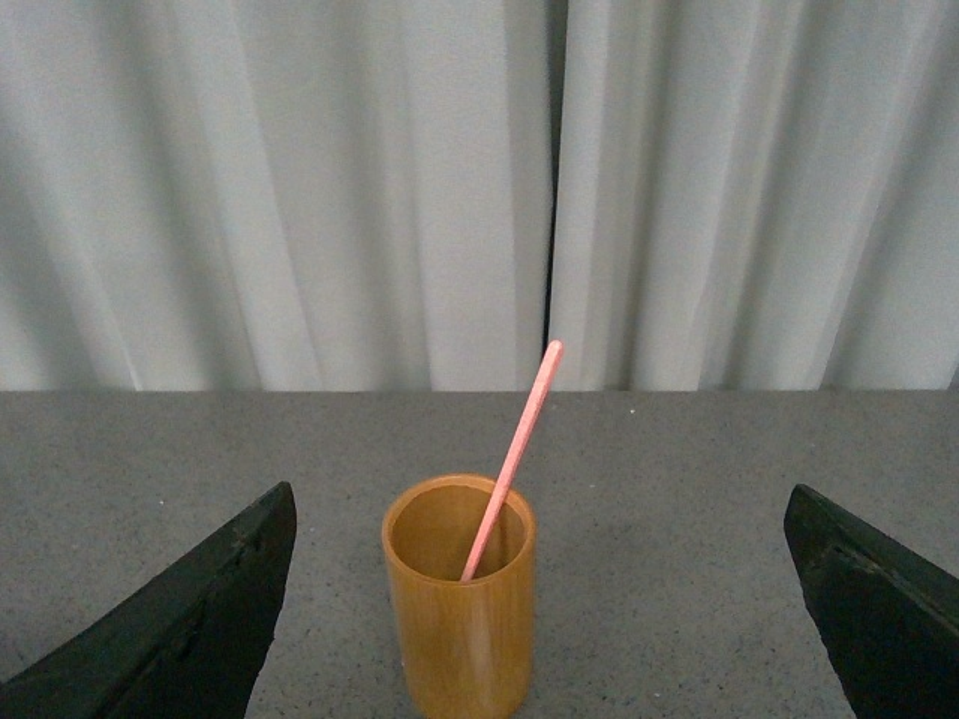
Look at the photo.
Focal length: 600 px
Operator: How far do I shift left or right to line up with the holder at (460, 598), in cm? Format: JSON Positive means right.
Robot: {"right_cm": -1.8}
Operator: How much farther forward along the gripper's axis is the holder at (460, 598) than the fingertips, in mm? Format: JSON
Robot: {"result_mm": 114}
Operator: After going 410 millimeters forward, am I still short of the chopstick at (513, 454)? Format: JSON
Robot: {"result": false}
